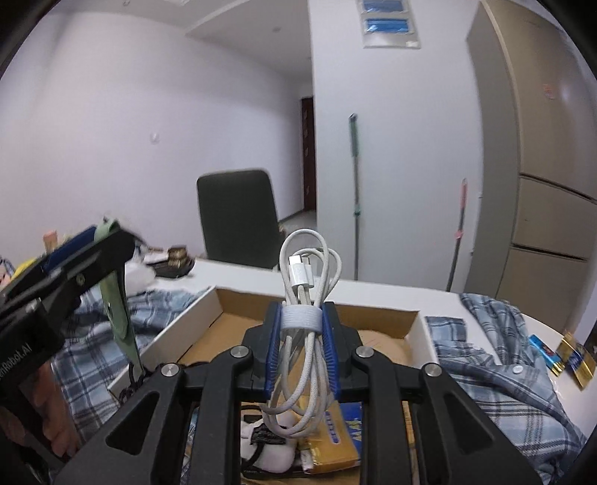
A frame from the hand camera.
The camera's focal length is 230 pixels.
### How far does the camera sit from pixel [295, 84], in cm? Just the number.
333.6

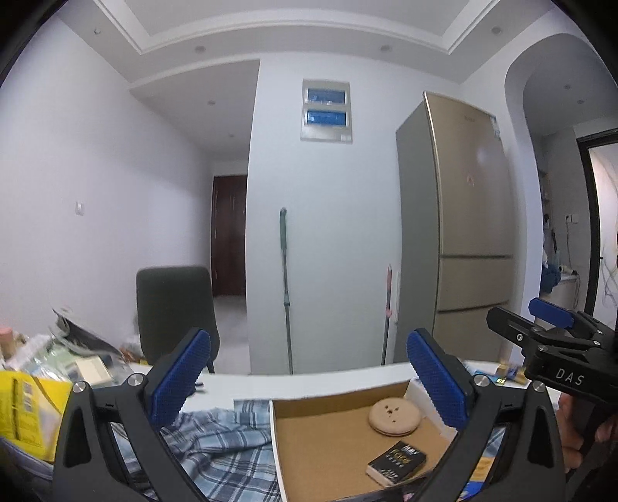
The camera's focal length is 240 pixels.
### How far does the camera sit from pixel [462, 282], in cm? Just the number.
92.3

